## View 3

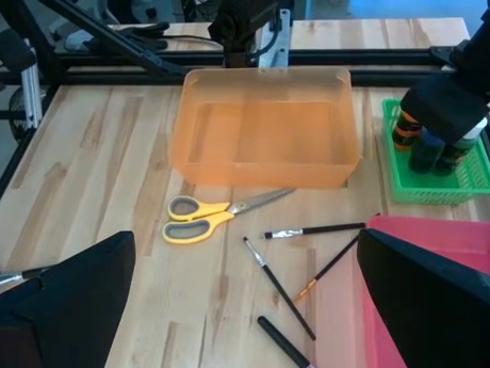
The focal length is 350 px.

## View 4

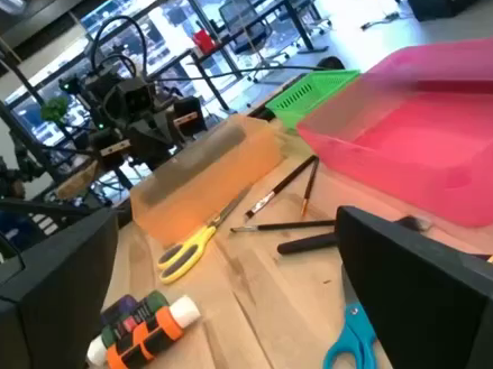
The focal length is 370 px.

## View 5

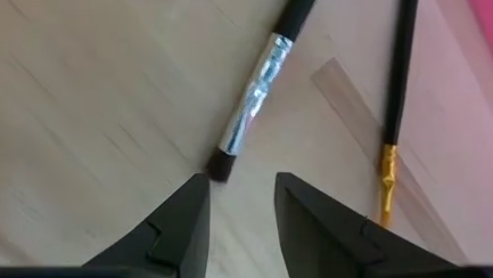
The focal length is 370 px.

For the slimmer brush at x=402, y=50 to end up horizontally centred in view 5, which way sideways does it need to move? left
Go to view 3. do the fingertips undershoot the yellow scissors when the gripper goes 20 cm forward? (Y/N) Y
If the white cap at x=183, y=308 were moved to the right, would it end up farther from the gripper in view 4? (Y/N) N
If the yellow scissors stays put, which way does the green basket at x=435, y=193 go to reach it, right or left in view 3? left
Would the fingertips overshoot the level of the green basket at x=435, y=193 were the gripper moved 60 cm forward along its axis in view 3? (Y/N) Y
